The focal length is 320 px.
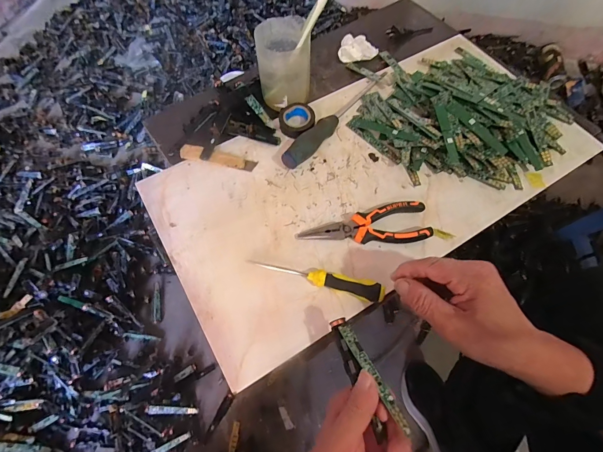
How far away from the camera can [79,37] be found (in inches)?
44.12

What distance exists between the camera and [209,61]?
1063 millimetres

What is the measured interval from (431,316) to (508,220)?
700mm

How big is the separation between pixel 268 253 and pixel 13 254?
775 mm

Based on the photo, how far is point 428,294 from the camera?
28.1cm

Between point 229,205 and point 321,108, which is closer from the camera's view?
point 229,205

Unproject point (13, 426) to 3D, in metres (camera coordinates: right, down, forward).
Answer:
(-0.560, 0.391, 0.615)

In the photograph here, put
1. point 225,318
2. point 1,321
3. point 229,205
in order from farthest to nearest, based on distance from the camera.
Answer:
point 1,321, point 229,205, point 225,318

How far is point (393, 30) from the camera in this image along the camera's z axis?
0.550 metres

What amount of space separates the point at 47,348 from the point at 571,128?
39.49 inches

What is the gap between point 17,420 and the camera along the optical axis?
620 millimetres

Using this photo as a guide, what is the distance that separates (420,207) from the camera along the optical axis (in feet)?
1.308

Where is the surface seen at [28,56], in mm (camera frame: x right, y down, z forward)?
(-940, -585, 1090)

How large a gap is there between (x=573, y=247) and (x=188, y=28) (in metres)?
1.368

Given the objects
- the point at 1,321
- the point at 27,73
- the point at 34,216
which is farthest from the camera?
the point at 27,73

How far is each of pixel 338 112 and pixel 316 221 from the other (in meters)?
0.186

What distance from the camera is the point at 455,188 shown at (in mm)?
427

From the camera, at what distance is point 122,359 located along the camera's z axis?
70.8 cm

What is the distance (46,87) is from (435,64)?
46.98 inches

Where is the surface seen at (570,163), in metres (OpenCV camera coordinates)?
(0.374, -0.087, 0.440)

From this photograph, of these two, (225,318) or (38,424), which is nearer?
(225,318)

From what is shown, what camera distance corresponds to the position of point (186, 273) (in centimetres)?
36.3

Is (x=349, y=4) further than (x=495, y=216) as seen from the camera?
Yes
